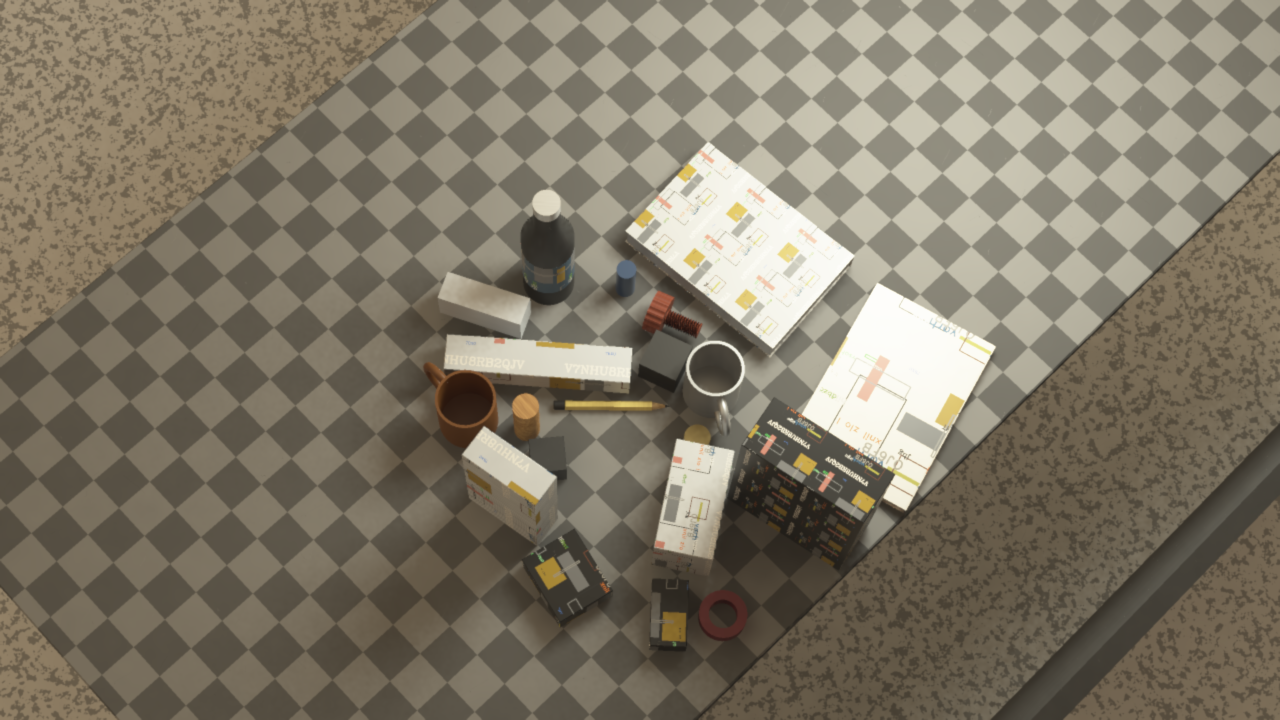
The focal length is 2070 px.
1. In this picture, how far from the camera is the book at (739, 249)? In m, please.
2.40
2. In this picture, how far from the camera is the bottle at (547, 251)? In m, please.
2.26
3. In this picture, how far from the camera is the box at (669, 615)? In m, please.
2.26
4. In this picture, how far from the camera is pixel (216, 517)? In m, please.
2.31
